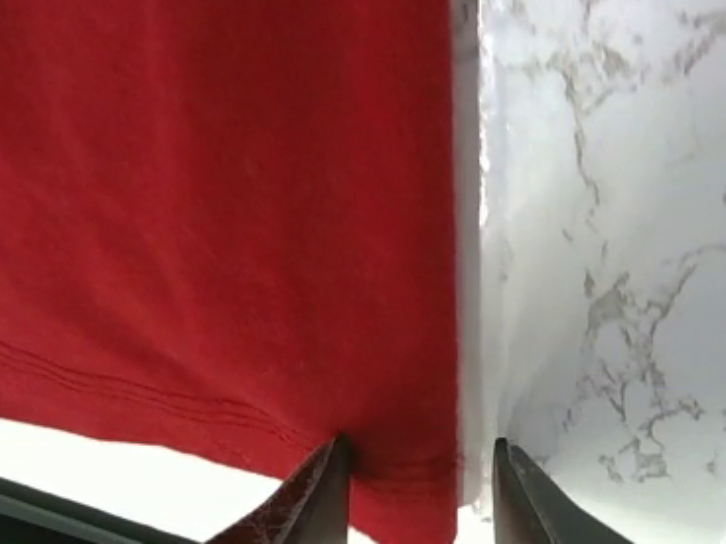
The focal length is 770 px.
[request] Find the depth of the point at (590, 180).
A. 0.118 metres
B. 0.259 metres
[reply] A
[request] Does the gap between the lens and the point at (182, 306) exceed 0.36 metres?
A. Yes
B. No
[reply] B
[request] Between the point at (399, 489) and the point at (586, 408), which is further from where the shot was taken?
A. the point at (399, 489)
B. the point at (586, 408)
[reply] A
